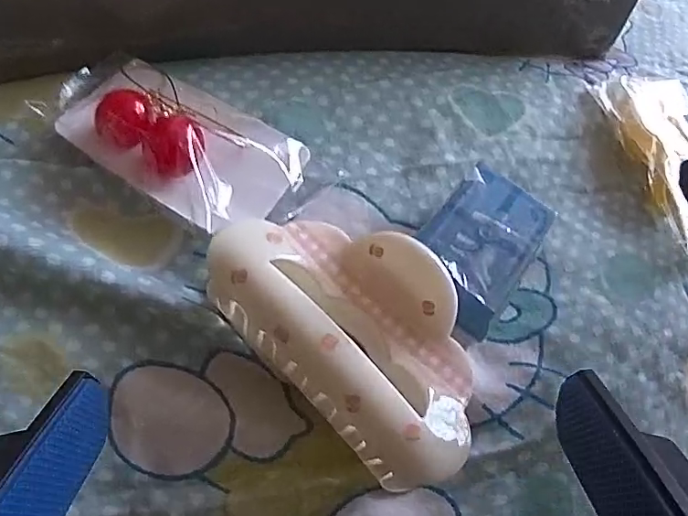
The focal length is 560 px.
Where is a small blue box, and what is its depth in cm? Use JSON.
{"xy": [490, 230], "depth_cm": 14.5}
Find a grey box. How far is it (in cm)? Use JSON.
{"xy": [255, 19], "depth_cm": 17.8}
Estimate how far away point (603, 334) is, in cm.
15.5
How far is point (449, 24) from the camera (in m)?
0.198
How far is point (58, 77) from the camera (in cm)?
17.3
